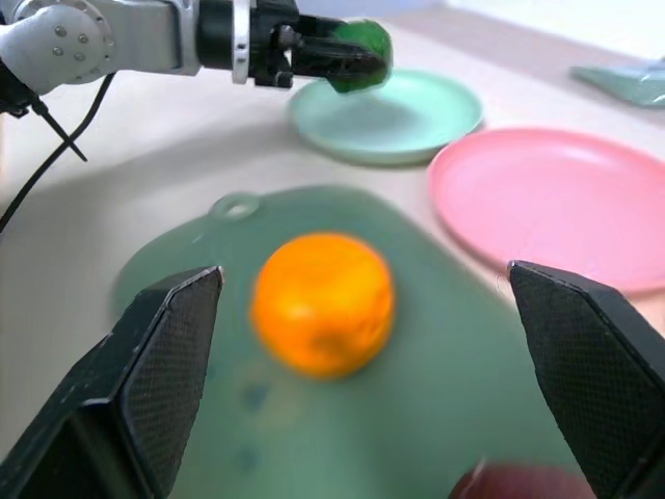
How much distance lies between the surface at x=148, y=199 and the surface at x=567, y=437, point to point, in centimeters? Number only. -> 33
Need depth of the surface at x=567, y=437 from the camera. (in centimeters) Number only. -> 8
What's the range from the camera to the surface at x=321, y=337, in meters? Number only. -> 0.18
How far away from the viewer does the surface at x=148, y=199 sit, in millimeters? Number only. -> 335
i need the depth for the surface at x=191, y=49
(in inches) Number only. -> 12
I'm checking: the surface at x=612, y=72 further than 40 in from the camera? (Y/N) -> N
